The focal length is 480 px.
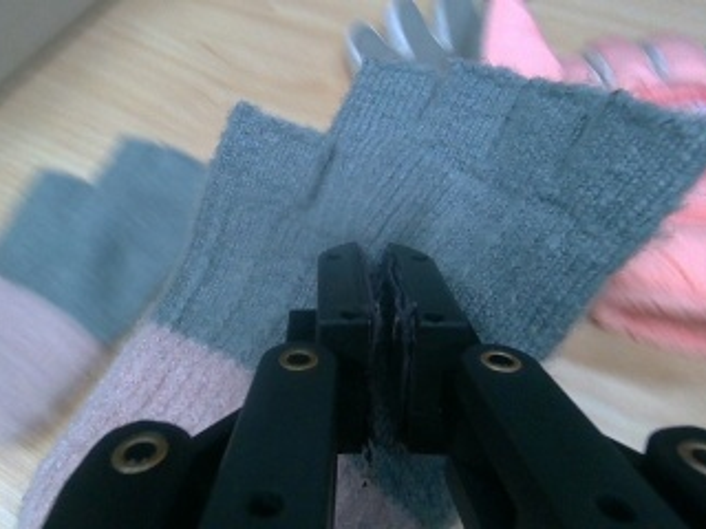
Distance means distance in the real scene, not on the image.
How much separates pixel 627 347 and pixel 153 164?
250 millimetres

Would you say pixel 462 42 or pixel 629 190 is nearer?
pixel 629 190

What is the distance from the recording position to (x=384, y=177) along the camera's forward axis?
0.127 m

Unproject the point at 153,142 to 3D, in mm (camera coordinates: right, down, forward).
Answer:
(-112, -69, 262)

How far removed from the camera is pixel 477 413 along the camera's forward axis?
0.212 ft

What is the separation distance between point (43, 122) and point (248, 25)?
0.150m

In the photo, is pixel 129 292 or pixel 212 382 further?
pixel 129 292

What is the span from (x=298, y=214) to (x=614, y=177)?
7.3cm

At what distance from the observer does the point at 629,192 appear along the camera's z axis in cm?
10.2

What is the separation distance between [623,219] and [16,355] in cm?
23.5

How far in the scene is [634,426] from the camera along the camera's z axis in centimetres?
20.5

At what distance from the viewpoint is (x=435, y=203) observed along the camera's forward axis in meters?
0.122

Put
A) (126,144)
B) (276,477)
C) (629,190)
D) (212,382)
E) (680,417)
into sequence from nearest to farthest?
1. (276,477)
2. (629,190)
3. (212,382)
4. (680,417)
5. (126,144)

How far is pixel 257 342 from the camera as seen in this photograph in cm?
12.9

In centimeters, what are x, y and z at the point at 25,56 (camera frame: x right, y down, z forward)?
(-20.6, -13.1, 28.7)

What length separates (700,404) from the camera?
0.693 ft

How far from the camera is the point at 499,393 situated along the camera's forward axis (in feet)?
0.213

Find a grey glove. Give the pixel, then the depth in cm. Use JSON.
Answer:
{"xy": [475, 179], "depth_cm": 11.9}
